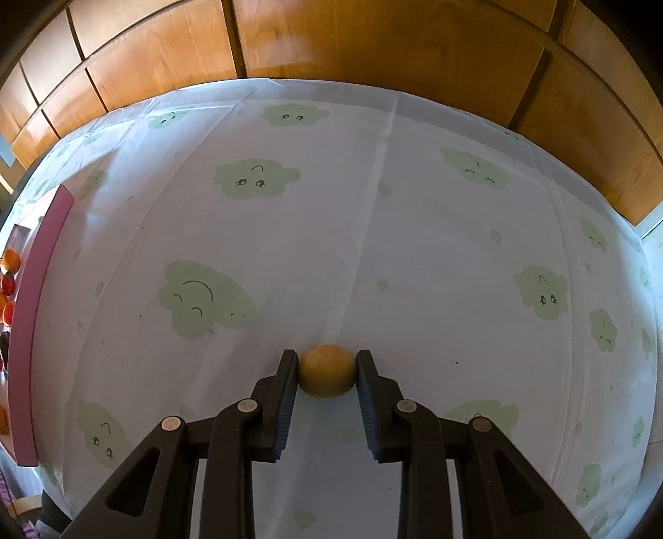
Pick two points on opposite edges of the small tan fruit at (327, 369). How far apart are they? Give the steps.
True size ≈ 2.5 cm
Edges: (327, 344), (327, 399)
Apparent size = 399 − 344 = 55 px
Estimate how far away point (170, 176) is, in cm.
17.0
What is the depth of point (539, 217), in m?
0.164
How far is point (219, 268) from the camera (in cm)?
14.2
